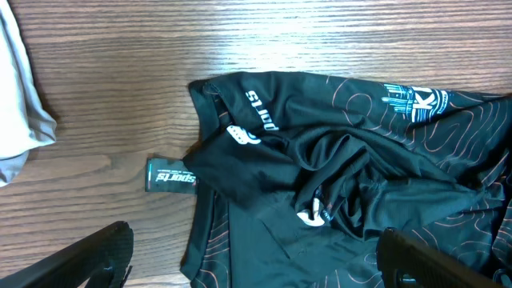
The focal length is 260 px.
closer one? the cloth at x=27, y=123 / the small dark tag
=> The cloth, it seems.
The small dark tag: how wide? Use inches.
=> Probably around 1.1 inches.
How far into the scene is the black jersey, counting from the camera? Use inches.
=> Roughly 8.7 inches from the viewpoint.
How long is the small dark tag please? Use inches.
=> Roughly 1.6 inches at its longest.
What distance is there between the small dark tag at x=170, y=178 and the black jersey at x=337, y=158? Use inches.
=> The distance is about 5.7 inches.
